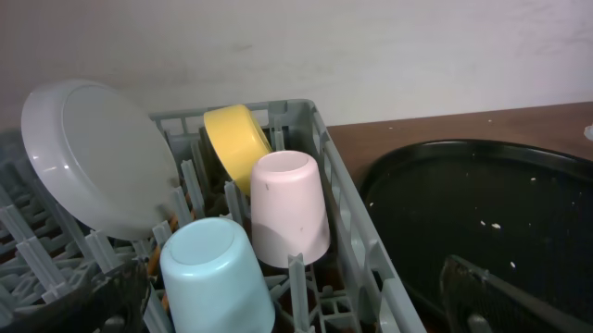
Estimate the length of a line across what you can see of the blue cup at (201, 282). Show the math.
Physical span ~ 6.0 cm
Opposite edges: (167, 291), (260, 269)
Apparent span = sqrt((260 - 167)**2 + (291 - 269)**2) = 96 px
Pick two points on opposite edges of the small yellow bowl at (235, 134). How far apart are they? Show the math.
Physical span ~ 5.6 cm
Opposite edges: (219, 157), (263, 134)
Apparent span = sqrt((263 - 219)**2 + (157 - 134)**2) = 50 px
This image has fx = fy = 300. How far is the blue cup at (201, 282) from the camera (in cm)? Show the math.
Depth = focal length * physical span / apparent span = 300 * 6.0 / 96 = 18.8 cm
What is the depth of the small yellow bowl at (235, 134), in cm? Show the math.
Depth = focal length * physical span / apparent span = 300 * 5.6 / 50 = 33.6 cm
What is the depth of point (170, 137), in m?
0.472
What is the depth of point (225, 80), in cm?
56.9
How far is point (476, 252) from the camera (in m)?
0.311
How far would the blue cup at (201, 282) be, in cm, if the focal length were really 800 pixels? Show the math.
Depth = focal length * physical span / apparent span = 800 * 6.0 / 96 = 50.0 cm
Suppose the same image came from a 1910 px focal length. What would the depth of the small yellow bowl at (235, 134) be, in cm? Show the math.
Depth = focal length * physical span / apparent span = 1910 * 5.6 / 50 = 213.9 cm
